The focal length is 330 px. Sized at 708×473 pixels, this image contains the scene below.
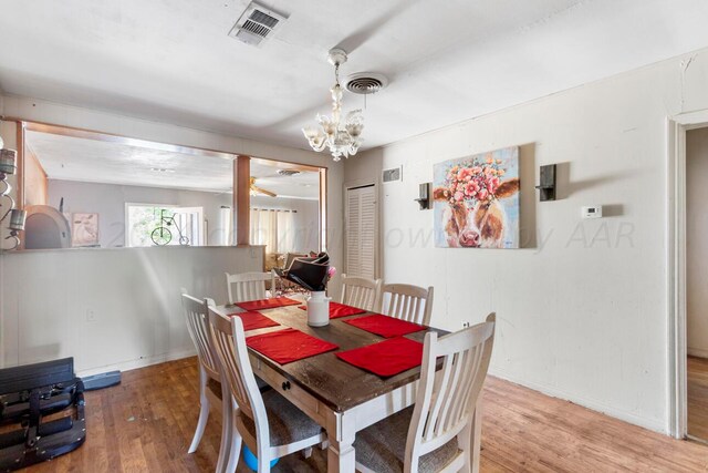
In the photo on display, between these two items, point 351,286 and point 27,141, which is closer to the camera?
point 351,286

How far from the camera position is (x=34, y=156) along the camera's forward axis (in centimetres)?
435

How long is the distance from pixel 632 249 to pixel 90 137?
437 centimetres

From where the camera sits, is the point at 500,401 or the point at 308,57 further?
the point at 500,401

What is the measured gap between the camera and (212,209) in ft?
25.6

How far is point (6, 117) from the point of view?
98.7 inches

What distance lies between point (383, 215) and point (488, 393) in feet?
7.15

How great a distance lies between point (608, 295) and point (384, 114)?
2.23 metres

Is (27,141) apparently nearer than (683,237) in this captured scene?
No

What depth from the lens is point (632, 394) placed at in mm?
2201

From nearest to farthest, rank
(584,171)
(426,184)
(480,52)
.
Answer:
(480,52)
(584,171)
(426,184)

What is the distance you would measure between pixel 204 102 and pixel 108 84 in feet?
2.05

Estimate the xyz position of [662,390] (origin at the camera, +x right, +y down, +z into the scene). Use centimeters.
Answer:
(194, 97, 209)

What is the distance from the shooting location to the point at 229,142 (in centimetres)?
358

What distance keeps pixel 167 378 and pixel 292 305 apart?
1437 millimetres

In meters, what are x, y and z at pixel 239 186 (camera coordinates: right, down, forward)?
(-1.27, -0.55, 3.66)

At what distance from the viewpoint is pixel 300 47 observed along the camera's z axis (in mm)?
1918

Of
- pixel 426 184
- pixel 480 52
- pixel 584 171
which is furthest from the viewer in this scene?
pixel 426 184

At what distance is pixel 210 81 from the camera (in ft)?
7.68

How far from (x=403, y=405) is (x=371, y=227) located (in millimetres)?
2989

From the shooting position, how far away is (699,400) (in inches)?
96.3

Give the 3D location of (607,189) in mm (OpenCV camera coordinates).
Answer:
(1768, -324, 2309)

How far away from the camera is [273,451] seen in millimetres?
1316
